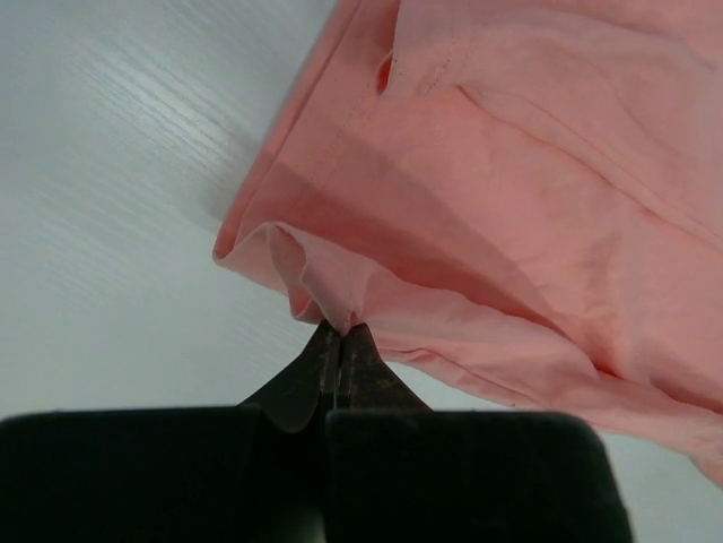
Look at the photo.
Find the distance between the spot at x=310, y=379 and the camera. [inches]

3.6

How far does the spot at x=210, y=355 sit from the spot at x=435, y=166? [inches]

6.1

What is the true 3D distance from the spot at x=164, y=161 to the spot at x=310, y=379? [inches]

5.3

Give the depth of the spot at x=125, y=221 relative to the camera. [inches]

7.6

